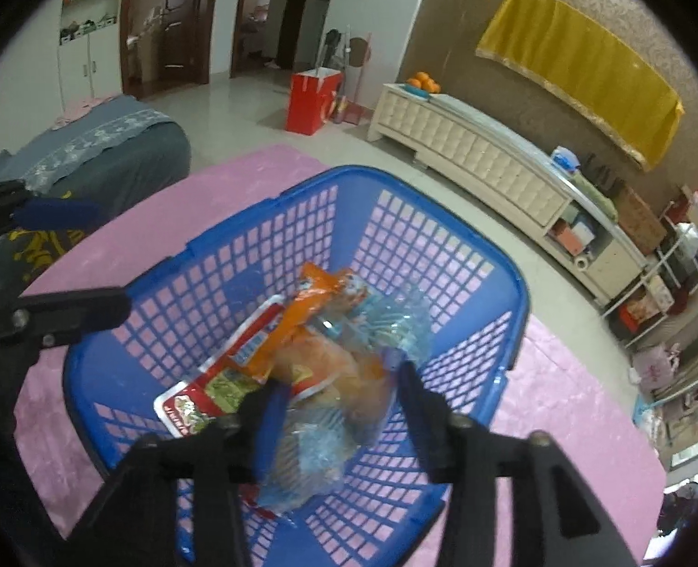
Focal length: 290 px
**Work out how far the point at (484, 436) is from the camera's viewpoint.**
about 66mm

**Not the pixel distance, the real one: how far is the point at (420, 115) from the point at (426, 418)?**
about 1527mm

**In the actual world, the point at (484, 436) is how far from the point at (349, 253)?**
about 223mm

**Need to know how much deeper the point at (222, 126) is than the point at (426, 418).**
about 1298mm

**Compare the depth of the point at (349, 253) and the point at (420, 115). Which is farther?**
the point at (420, 115)

